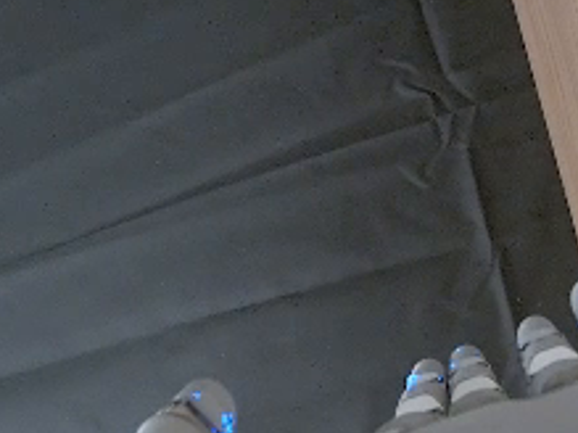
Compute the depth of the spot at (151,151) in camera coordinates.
~58.9 centimetres.
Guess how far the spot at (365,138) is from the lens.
~52.6 centimetres.
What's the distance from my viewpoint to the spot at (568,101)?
~40.7 centimetres.
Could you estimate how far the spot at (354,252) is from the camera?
~51.5 centimetres.
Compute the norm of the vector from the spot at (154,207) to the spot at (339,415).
~24.8 centimetres.
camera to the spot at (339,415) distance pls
~50.0 centimetres.
